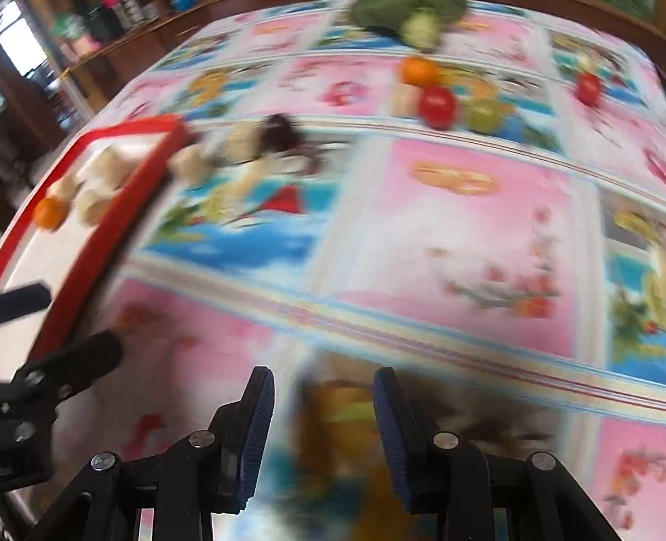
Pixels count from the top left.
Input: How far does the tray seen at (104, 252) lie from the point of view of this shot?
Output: 191 millimetres
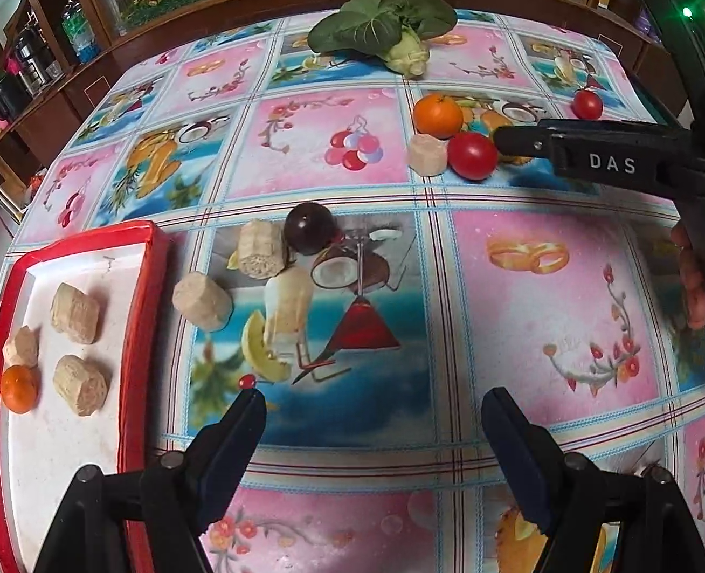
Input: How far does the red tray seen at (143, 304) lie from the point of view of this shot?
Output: 143 millimetres
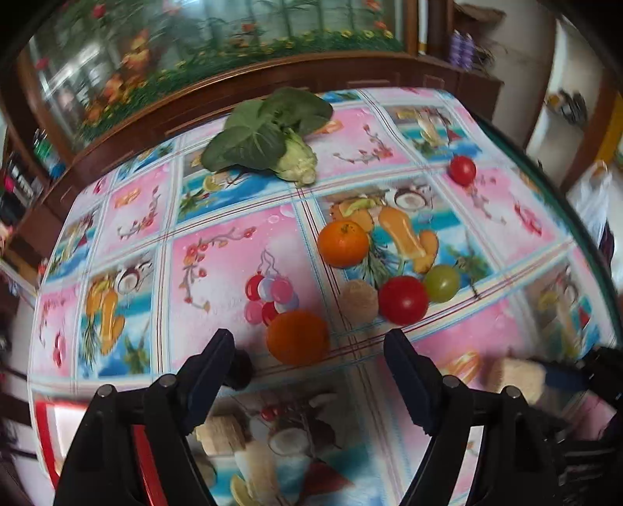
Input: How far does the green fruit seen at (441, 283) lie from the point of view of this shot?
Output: 135 millimetres
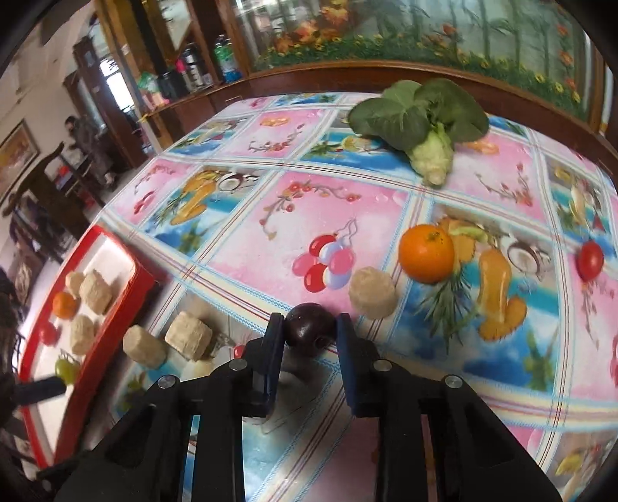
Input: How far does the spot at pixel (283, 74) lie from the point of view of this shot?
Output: 937 millimetres
